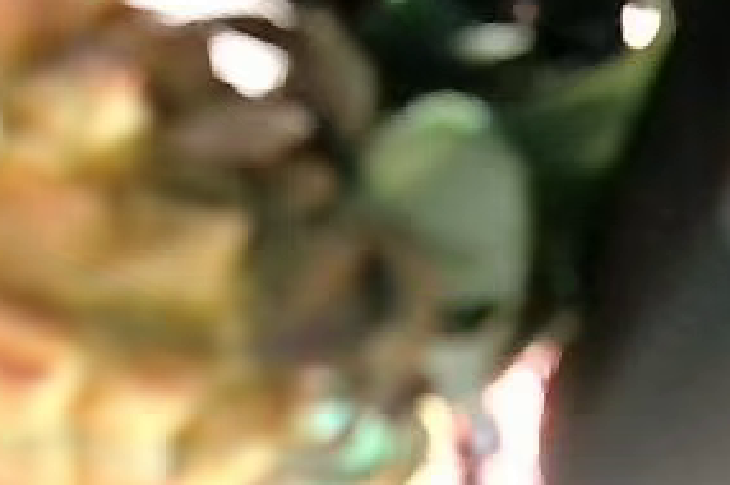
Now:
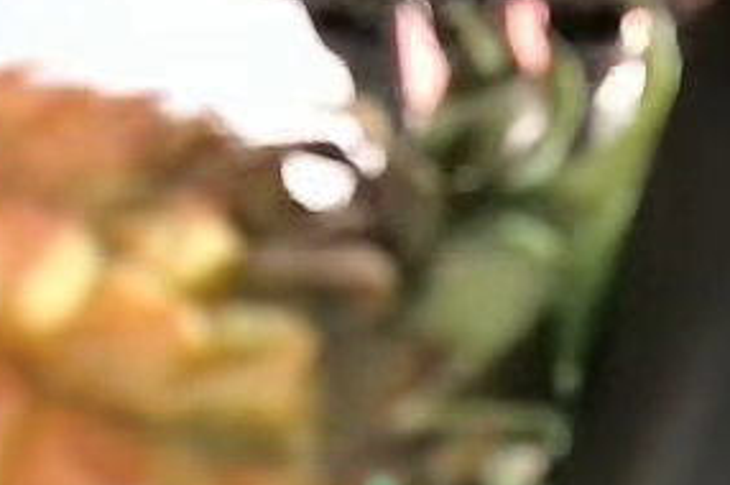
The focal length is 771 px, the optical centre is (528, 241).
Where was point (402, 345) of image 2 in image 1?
moved
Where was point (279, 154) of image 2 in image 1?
moved
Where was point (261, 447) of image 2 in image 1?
moved
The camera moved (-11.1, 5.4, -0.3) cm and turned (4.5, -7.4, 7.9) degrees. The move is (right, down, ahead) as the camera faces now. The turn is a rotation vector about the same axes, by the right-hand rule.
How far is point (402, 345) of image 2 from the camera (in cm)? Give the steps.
Same point in image 1: it moved, so can't triangulate
Depth ≈ 10.0 cm
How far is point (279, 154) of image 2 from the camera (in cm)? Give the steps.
Same point in image 1: it moved, so can't triangulate
Depth ≈ 10.6 cm
